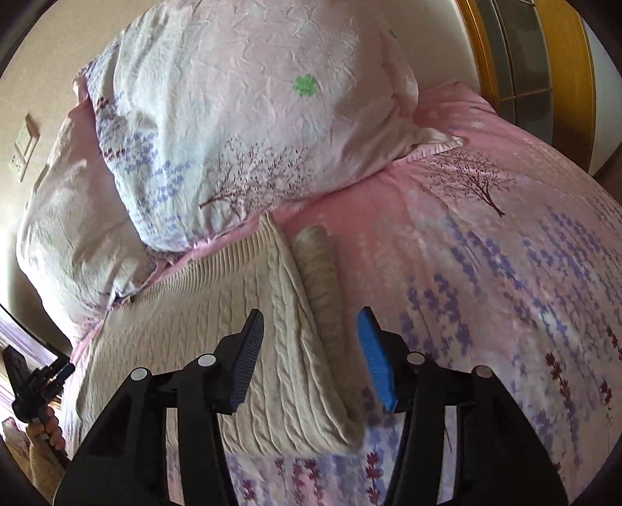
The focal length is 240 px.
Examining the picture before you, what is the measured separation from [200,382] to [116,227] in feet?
1.212

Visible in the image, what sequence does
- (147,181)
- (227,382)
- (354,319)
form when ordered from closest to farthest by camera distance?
(227,382), (354,319), (147,181)

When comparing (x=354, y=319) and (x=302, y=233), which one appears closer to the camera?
(x=354, y=319)

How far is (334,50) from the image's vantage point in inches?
6.82

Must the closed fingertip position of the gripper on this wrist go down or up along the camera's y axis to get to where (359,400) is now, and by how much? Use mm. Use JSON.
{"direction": "down", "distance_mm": 56}

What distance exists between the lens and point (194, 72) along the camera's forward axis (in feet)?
0.578

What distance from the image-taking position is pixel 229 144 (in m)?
0.217

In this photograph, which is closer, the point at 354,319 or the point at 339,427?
the point at 339,427

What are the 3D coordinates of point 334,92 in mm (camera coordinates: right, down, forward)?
(23, -154, 193)

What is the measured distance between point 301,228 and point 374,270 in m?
0.105

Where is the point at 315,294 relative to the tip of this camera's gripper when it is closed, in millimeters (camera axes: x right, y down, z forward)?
(2, -7, 40)

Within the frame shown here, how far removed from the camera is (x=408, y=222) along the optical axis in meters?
0.202

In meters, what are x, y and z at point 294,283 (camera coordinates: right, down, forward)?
(-0.012, 0.023, 0.178)

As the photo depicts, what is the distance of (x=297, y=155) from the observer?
8.88 inches

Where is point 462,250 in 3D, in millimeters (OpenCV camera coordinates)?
(119, -2, 160)

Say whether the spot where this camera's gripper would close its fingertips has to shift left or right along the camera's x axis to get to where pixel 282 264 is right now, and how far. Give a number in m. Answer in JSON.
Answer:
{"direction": "left", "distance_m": 0.024}

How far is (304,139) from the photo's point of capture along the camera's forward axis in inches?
8.49

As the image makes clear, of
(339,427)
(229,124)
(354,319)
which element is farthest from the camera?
(229,124)

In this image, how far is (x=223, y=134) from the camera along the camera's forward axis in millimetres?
210

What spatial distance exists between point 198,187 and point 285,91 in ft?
0.460

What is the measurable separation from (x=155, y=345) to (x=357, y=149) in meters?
0.298

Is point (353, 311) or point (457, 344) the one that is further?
point (353, 311)

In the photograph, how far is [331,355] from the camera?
0.450ft

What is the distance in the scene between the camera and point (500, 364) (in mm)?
98

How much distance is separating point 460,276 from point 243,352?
15.0 cm

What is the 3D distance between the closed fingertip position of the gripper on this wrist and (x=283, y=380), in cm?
5.1

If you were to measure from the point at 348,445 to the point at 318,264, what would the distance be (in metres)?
0.130
